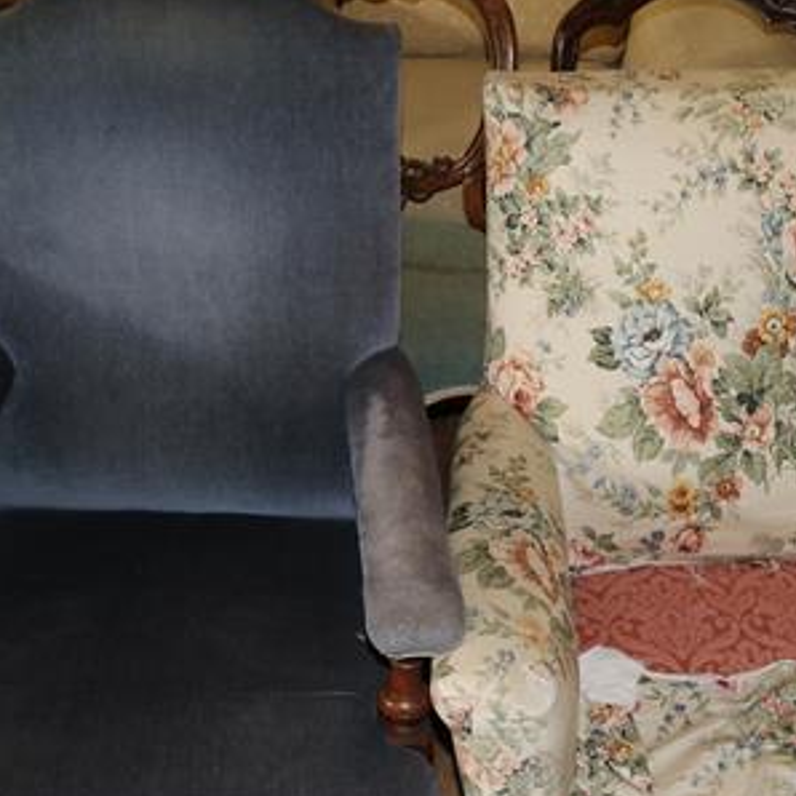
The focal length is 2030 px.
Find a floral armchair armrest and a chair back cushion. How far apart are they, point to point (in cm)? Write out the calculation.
Floral armchair armrest: pixel (508, 631), depth ≈ 196.7 cm
Chair back cushion: pixel (711, 300), depth ≈ 223.4 cm
Difference in the image plane ≈ 41.9 cm
Depth difference = 223.4 − 196.7 = 26.7 cm
Straight-line distance = √(difference in the image plane² + depth difference²) = √(41.9² + 26.7²) = 49.7 cm
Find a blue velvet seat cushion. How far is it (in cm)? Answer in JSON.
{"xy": [134, 746], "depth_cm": 203.1}
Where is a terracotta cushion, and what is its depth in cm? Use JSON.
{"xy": [759, 621], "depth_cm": 225.4}
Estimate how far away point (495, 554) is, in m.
2.073
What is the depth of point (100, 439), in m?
2.314
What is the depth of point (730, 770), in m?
2.100
